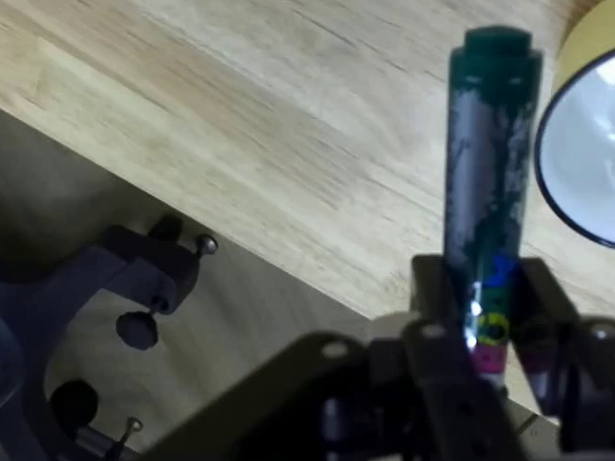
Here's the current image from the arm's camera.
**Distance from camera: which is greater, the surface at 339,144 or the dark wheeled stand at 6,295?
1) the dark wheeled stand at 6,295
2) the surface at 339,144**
1

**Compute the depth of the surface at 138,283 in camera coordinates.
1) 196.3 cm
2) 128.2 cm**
2

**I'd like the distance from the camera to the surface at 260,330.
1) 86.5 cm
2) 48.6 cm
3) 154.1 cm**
3

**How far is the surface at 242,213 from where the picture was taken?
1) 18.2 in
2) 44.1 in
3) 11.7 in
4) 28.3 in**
1

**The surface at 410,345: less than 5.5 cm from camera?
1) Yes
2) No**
2

